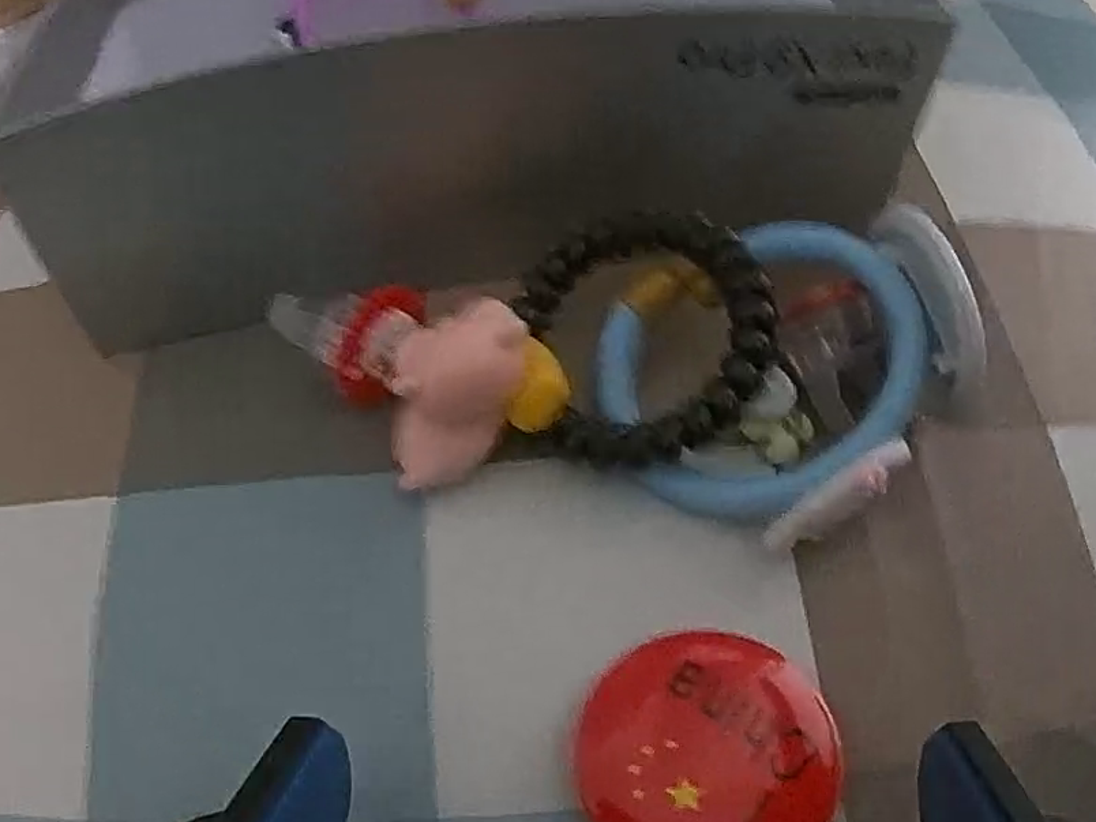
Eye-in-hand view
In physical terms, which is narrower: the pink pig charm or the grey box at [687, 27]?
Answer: the pink pig charm
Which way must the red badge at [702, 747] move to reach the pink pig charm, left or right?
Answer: left
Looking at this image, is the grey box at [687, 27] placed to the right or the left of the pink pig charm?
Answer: right
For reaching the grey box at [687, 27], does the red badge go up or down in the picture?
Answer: up
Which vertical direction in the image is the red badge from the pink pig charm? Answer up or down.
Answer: down
